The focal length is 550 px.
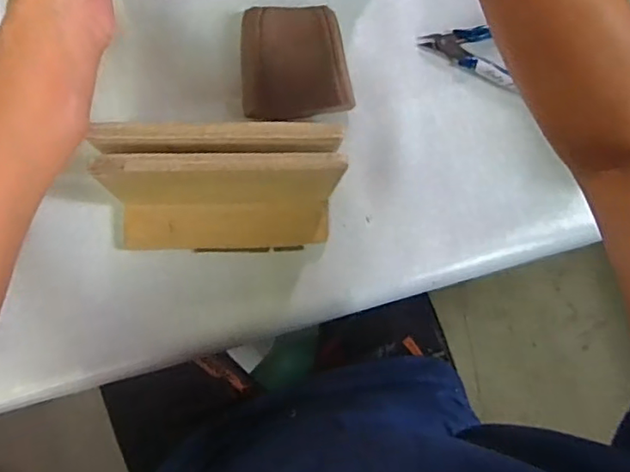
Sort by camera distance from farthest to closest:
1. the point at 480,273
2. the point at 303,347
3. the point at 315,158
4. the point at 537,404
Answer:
the point at 537,404 > the point at 303,347 > the point at 480,273 > the point at 315,158

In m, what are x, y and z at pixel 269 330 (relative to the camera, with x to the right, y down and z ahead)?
(-0.037, 0.076, 0.440)

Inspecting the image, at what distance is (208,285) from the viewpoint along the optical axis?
17.00 inches

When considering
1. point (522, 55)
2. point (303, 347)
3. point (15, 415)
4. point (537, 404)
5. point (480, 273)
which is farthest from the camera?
point (537, 404)

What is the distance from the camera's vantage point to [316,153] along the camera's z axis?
13.55 inches

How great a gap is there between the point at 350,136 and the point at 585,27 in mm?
218

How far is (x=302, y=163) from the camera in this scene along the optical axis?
338mm

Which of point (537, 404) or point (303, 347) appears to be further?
point (537, 404)

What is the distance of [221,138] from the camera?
33.7cm

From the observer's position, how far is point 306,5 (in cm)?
45.6

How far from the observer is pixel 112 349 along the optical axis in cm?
41.4

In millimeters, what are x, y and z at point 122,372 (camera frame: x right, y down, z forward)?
(-147, 104, 417)

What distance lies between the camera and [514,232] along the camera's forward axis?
47.5 centimetres

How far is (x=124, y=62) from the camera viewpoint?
44.7 centimetres

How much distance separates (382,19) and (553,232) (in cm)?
23.5

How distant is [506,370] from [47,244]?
121.9cm

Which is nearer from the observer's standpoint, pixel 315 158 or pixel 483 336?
pixel 315 158

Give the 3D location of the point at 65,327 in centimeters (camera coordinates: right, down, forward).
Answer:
(-18.6, 6.8, 40.9)

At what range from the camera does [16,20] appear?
27.8cm

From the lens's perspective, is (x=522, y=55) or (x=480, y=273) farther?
(x=480, y=273)

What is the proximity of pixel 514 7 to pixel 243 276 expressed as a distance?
0.268m

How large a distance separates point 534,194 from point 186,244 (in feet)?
0.966

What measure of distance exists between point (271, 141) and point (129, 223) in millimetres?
147
